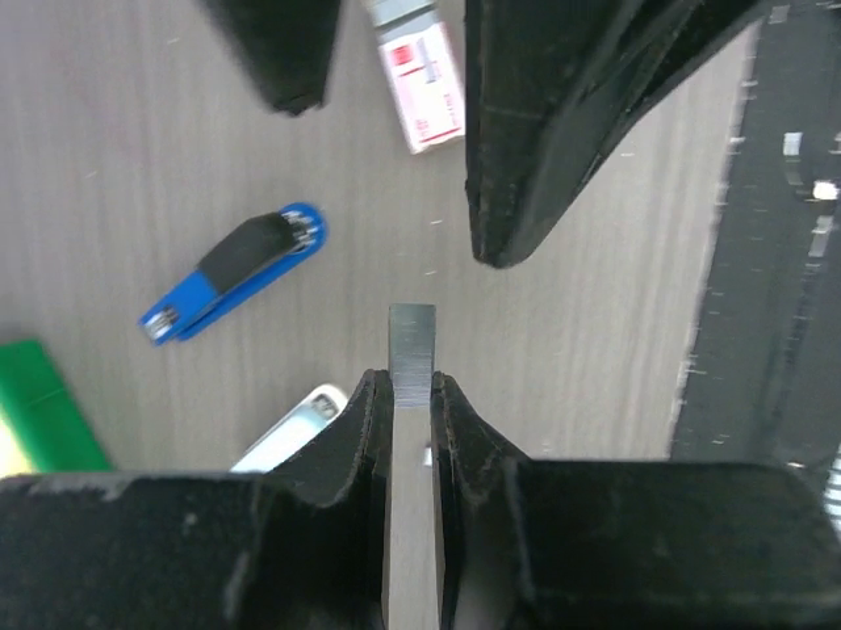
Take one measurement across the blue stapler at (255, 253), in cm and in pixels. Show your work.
Physical size: about 15.1 cm
Edges: (143, 330), (317, 212)
Apparent size = sqrt((317 - 143)^2 + (330 - 212)^2) = 210 px
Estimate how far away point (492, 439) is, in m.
0.093
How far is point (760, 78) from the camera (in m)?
0.291
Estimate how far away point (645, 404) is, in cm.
34.8
